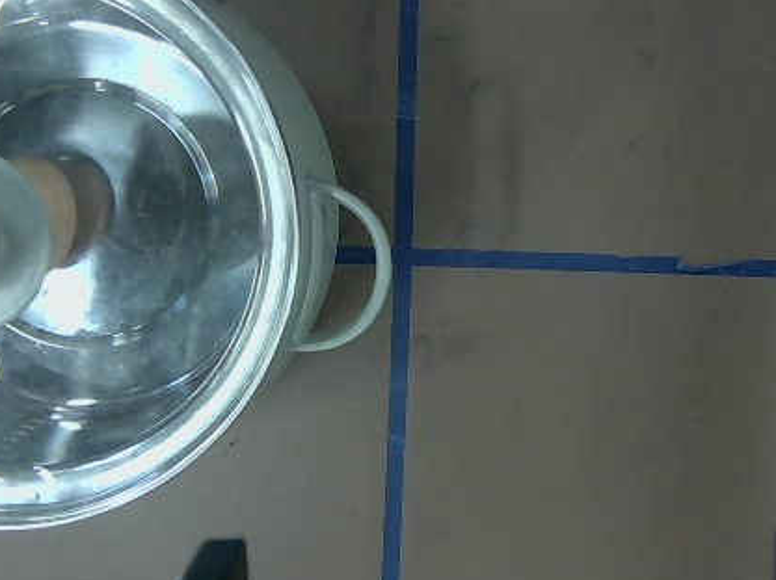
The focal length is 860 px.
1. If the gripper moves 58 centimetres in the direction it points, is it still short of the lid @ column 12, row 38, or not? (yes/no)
no
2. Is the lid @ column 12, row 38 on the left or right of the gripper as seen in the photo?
left
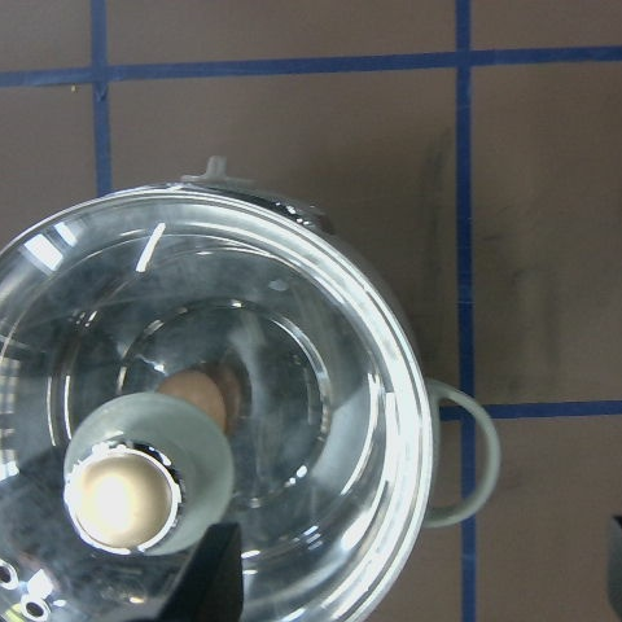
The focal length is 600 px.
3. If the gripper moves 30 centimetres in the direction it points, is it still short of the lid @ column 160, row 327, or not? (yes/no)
no
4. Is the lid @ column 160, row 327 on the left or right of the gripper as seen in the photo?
left
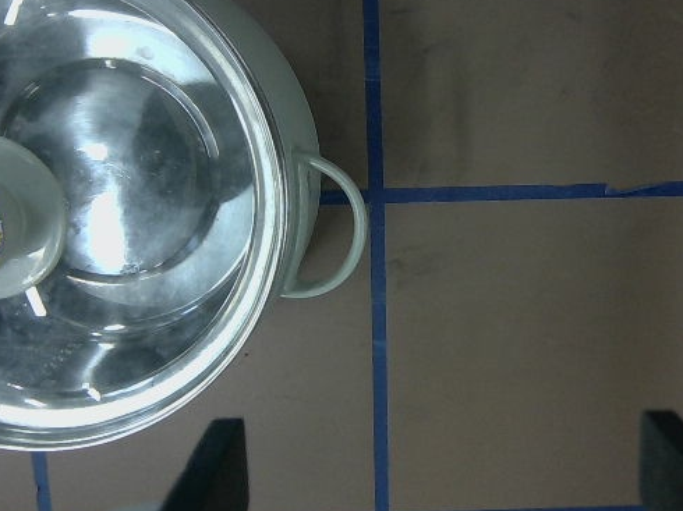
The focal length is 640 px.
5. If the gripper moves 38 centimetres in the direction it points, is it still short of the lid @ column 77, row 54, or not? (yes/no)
no
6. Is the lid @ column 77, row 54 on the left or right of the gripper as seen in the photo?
left
